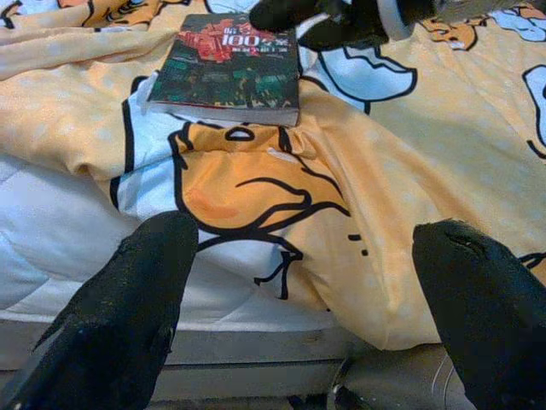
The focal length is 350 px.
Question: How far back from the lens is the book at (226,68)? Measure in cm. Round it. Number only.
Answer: 33

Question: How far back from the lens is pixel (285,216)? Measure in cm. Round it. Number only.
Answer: 26

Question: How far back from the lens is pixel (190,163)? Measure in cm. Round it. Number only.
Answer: 27

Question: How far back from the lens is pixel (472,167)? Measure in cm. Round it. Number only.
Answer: 33

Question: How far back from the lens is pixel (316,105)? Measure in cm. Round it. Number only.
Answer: 33

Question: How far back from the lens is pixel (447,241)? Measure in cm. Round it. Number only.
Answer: 9

